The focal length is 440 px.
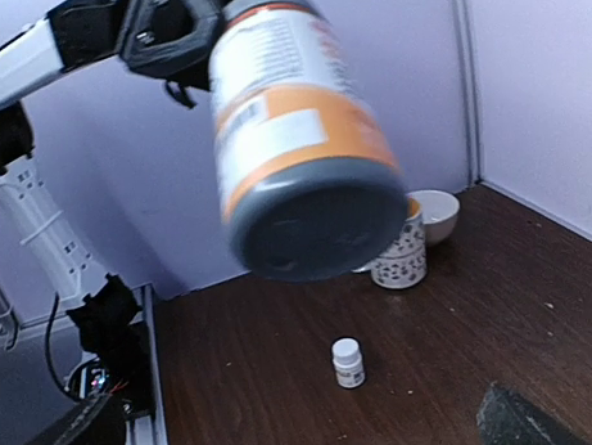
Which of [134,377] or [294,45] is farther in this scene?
[134,377]

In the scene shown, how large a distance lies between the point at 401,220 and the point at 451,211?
607 mm

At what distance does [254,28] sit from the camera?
5.64 inches

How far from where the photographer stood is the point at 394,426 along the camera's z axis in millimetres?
438

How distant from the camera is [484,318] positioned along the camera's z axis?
545 millimetres

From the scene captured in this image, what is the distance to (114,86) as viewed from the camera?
63.2cm

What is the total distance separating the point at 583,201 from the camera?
64.0 centimetres

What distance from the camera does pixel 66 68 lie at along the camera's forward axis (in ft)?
1.032

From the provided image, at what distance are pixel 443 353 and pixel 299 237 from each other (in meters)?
0.466

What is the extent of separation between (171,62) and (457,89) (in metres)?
0.800

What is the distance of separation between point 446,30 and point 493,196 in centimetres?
35.0

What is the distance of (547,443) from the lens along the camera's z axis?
0.225 feet

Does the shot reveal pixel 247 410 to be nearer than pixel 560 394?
No

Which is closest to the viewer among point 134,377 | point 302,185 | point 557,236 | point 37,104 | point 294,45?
point 302,185

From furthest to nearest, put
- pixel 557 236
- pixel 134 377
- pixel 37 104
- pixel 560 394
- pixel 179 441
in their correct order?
pixel 557 236
pixel 37 104
pixel 134 377
pixel 179 441
pixel 560 394

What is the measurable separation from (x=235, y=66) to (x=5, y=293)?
0.784 metres

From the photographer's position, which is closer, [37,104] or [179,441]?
[179,441]

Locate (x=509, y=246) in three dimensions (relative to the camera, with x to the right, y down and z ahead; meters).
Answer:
(0.352, 0.044, 0.664)

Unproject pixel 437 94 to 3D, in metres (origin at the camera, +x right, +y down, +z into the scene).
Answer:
(0.292, -0.260, 0.840)

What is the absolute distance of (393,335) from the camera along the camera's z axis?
0.564 meters

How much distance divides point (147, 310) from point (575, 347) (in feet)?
2.153

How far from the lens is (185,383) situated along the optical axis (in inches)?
21.83

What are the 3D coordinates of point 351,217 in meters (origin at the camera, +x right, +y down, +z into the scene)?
(0.015, -0.001, 0.115)
